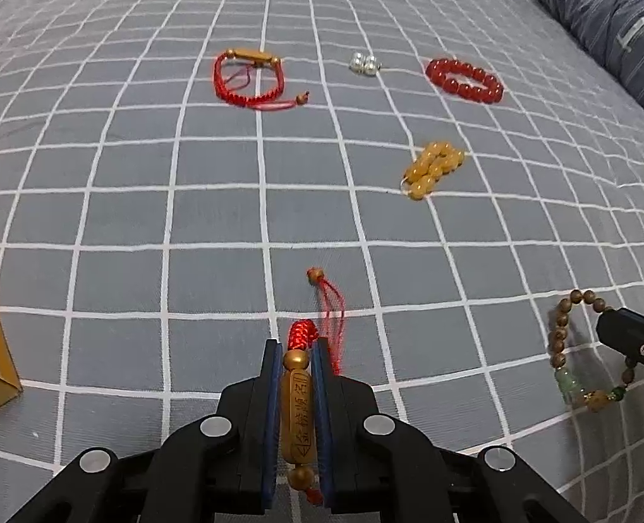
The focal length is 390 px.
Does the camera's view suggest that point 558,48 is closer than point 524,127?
No

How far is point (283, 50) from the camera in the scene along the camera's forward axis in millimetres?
299

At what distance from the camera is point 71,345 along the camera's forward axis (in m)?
0.148

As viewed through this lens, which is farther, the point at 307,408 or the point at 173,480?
the point at 307,408

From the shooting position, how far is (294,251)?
193mm

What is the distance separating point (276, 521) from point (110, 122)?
24.5cm

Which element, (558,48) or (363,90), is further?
(558,48)

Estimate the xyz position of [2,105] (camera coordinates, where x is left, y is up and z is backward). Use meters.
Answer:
(0.249, 0.125, -0.211)

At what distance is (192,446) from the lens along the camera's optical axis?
0.220ft

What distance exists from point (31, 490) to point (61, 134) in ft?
0.700

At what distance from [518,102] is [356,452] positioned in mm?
378

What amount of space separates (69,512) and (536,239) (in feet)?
0.890

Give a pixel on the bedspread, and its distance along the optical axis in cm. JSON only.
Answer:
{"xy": [172, 175], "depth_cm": 20.3}

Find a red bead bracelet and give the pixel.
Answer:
(465, 79)

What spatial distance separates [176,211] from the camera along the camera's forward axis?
193 millimetres

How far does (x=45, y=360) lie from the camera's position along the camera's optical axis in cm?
14.2

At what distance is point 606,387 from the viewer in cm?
18.0

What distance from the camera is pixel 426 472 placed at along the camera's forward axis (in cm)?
6.2

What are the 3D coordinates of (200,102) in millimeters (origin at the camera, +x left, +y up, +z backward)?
(81, 109, -239)
